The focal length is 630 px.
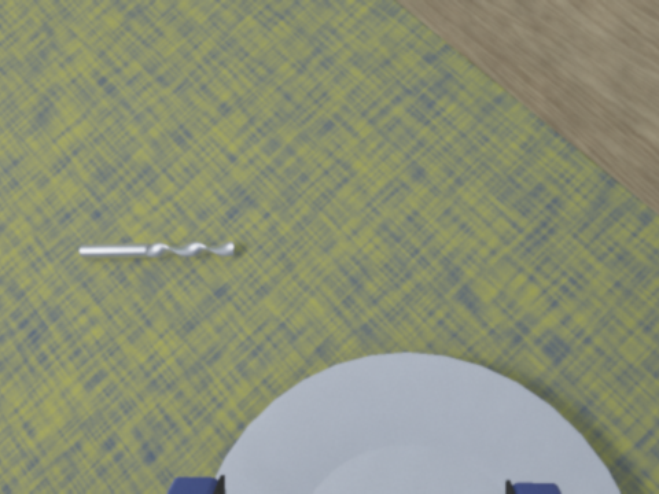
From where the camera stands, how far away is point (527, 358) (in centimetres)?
37.5

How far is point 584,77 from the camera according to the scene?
1.231m

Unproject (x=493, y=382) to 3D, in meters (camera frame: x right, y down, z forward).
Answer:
(0.095, 0.078, 0.360)

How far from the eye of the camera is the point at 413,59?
441mm

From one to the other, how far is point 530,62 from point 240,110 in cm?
97.2

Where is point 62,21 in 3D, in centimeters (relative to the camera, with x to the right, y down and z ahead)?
(-21.2, -17.9, 50.3)

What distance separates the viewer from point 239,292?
0.418 metres

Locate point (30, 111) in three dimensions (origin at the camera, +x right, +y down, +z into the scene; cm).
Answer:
(-22.8, -10.3, 48.5)

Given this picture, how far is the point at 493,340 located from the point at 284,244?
149 mm

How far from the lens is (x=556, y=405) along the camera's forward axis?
36.6 cm

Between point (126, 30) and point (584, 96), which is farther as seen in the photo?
point (584, 96)

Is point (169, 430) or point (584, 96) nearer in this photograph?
point (169, 430)

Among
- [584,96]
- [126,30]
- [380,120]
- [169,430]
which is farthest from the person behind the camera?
[584,96]

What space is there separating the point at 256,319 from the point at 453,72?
0.217 meters

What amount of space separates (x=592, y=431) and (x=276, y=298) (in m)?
0.207

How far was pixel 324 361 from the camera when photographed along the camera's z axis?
396 millimetres

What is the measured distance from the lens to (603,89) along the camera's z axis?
3.995 ft

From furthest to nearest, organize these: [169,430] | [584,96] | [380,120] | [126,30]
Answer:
[584,96]
[126,30]
[380,120]
[169,430]

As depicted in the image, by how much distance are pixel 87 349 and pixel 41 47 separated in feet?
0.809

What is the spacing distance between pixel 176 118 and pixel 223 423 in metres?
0.220

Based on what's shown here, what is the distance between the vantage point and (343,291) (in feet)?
1.332

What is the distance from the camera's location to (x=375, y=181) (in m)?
0.422
